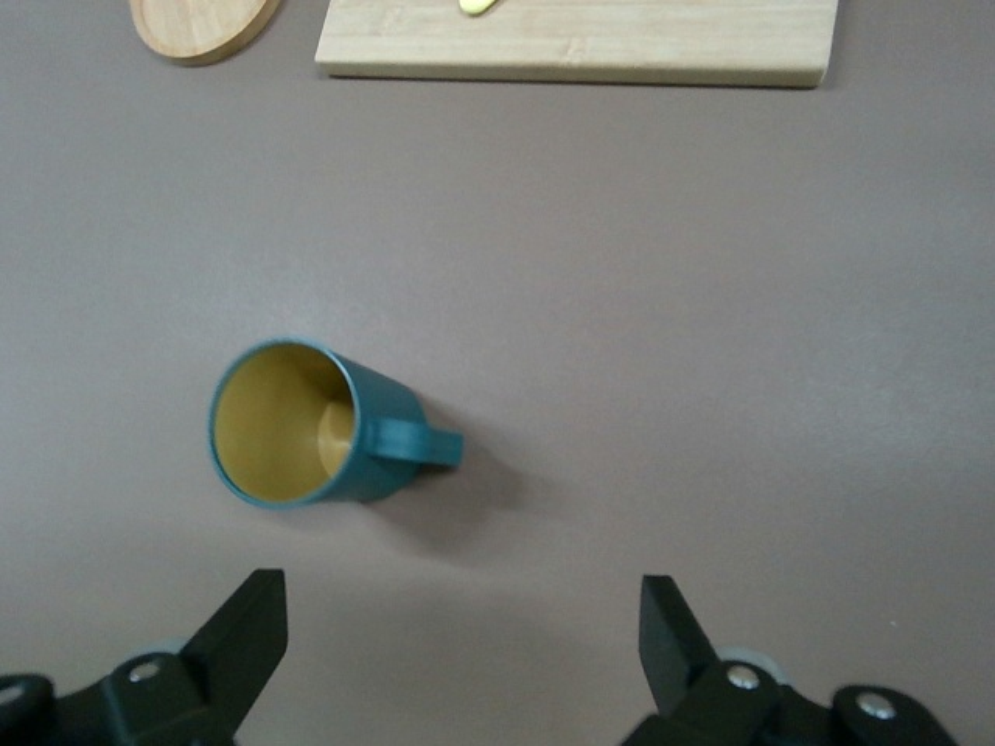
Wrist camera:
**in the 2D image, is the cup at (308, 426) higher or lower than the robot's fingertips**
Higher

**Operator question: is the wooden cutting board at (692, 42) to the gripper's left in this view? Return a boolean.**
False

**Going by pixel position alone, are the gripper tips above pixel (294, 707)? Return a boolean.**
True

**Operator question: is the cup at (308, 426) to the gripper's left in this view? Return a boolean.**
True

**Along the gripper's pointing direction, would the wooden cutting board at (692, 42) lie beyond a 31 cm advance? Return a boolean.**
False

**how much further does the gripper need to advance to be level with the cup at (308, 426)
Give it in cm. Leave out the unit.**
19.6

